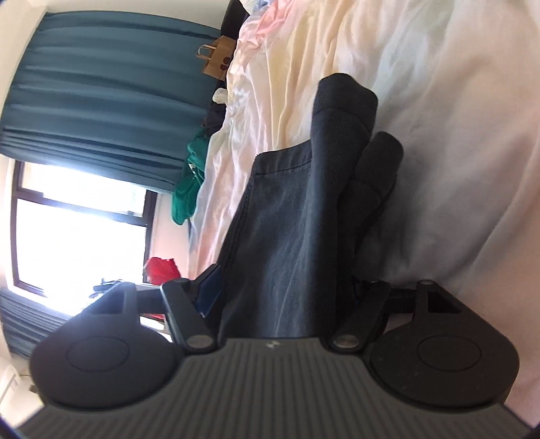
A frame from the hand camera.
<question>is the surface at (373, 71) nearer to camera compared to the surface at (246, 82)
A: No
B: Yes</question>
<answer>B: Yes</answer>
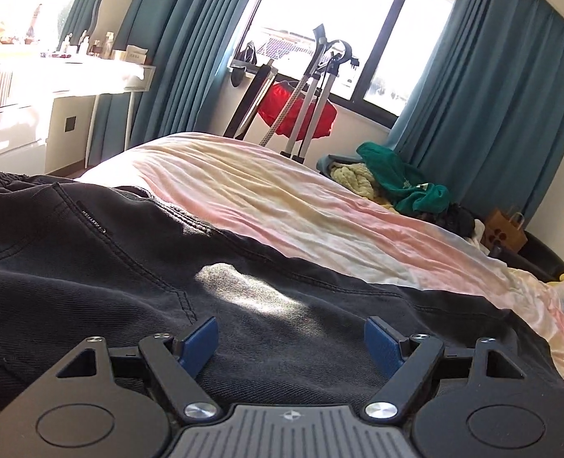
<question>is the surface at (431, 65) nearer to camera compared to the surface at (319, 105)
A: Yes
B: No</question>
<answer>B: No</answer>
